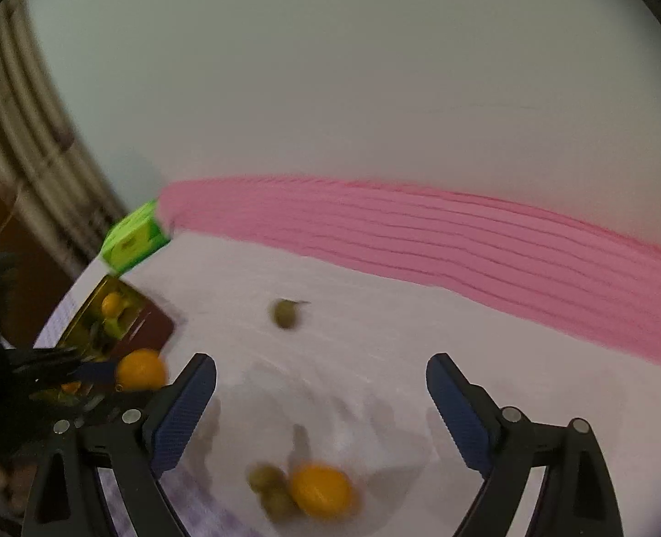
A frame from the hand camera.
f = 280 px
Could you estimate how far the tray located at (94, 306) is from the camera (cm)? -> 31.1 cm
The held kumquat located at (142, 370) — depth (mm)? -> 142 mm
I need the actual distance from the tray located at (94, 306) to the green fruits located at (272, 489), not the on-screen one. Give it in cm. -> 37.2 cm
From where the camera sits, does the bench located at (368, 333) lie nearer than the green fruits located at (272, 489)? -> nope
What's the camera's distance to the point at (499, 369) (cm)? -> 17.4 cm
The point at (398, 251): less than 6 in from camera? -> nope
